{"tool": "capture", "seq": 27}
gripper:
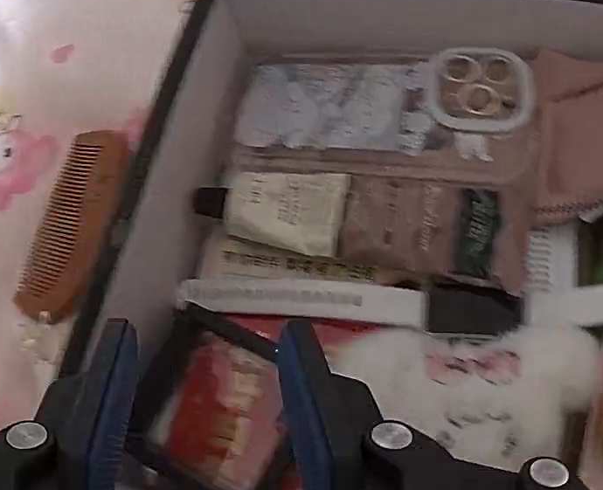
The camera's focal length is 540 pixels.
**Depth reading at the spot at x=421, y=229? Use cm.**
21.0

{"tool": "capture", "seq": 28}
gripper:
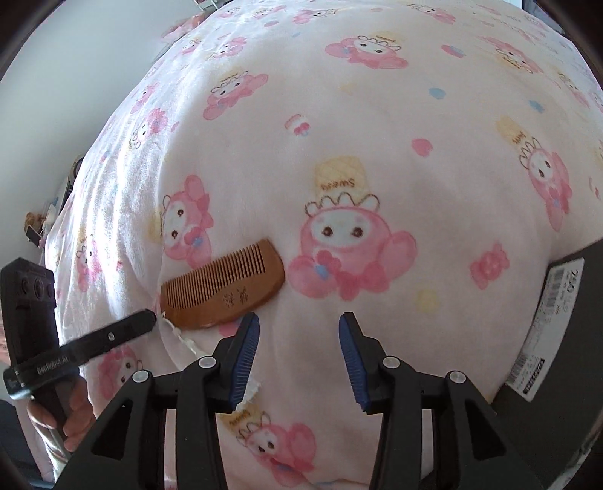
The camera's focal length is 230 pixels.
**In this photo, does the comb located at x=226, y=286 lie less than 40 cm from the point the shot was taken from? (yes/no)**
yes

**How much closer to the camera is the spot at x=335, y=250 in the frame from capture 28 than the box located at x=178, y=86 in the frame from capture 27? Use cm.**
6.5

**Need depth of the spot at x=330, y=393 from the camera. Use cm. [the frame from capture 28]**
13.3

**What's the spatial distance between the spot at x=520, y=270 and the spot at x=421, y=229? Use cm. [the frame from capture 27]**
4.4

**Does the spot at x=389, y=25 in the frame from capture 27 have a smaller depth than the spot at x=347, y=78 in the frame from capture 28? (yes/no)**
no

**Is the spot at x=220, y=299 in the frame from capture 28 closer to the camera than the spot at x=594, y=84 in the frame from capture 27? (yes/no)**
yes

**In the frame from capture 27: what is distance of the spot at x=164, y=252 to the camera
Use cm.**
22.2

